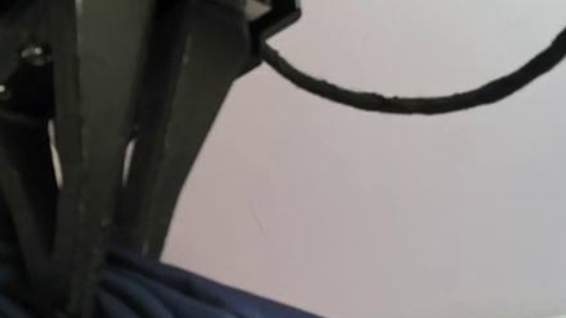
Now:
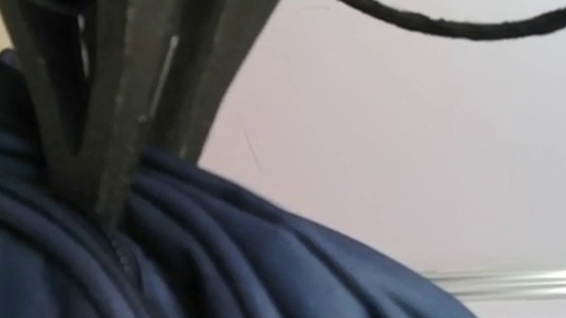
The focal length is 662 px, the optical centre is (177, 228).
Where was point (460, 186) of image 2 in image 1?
[469, 239]
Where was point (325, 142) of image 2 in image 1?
[331, 209]
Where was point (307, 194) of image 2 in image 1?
[318, 261]
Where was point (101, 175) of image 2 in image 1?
[73, 278]
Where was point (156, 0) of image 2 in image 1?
[110, 118]
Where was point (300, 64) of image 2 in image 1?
[299, 136]
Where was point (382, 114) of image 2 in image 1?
[384, 177]
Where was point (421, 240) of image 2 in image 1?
[436, 297]
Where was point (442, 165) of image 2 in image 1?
[448, 221]
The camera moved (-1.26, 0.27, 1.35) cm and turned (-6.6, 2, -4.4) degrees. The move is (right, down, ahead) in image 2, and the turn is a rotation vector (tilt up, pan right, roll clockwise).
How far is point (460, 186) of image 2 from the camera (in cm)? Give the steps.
In image 1: (469, 239)
Lens distortion: too large to triangulate
Depth: about 76.8 cm
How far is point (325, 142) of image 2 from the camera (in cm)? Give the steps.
In image 1: (331, 209)
Lens distortion: small
Corrected for the turn = (331, 209) rotated by (6.6, -2, 4.4) degrees = (312, 144)
Parallax in x = 312 - 325 = -13 px
Pixels from centre = 312 - 177 = 135 px
Depth = (focal length * move right - pixels from centre * move ahead) / parallax = (662 * (-1.26) - 135 * 1.35) / (-13) = (-834.12 - 182.25) / (-13) = -1016.37 / (-13) = 78.2 cm
